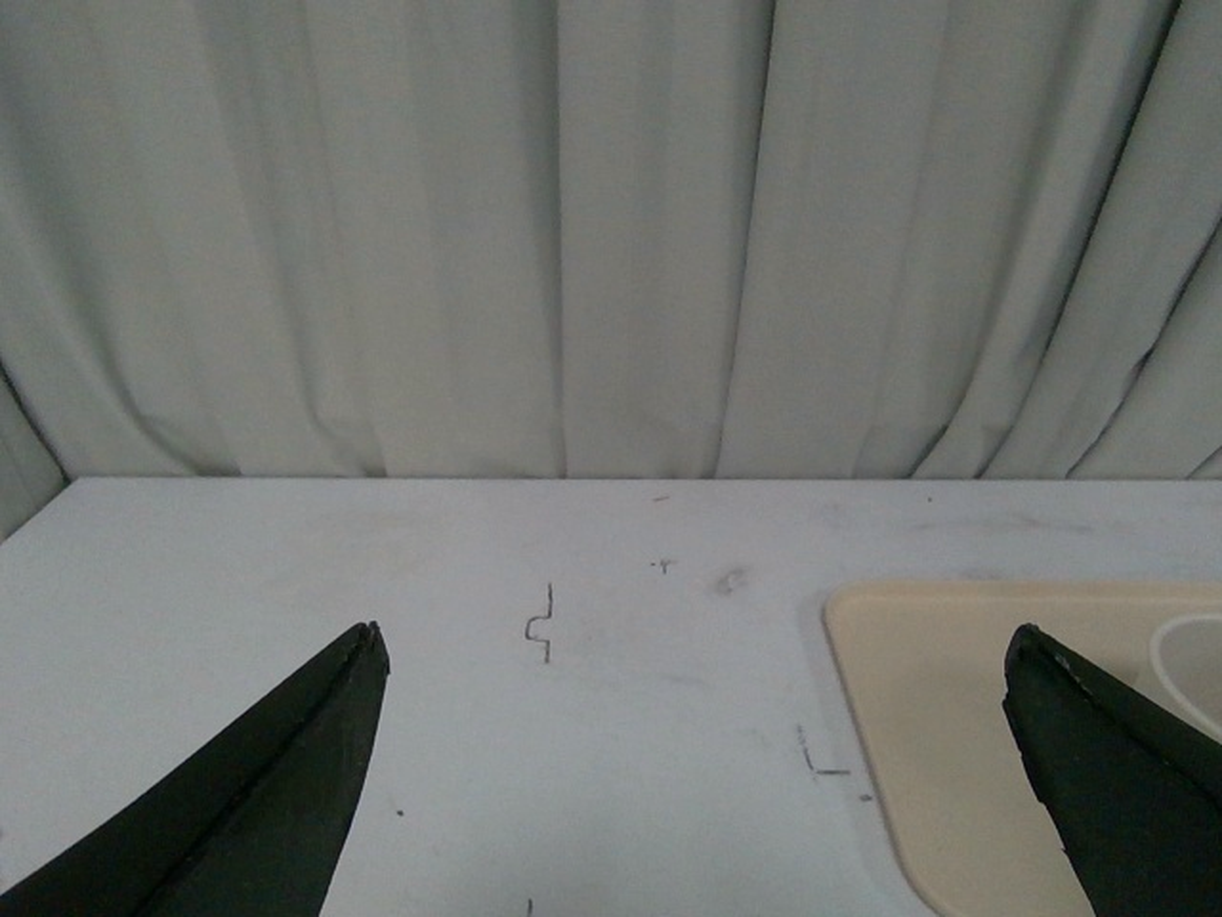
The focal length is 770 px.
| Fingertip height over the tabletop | 0.255 metres |
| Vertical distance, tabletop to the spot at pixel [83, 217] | 0.212 metres |
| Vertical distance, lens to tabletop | 0.326 metres |
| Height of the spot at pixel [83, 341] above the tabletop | 0.127 metres |
